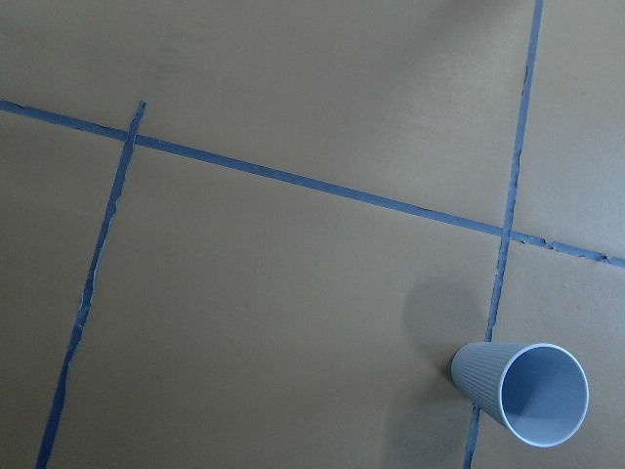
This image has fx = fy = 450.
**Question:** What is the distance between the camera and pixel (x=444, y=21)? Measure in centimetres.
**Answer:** 50.5 cm

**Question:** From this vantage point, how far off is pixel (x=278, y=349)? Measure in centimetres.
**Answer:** 44.0 cm

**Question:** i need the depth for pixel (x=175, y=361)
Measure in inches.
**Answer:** 16.6 in

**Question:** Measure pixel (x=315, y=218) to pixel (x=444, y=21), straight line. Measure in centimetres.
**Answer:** 26.8 cm

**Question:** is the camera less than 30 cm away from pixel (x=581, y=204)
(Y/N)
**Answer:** N

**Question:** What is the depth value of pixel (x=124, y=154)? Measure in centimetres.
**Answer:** 43.1 cm

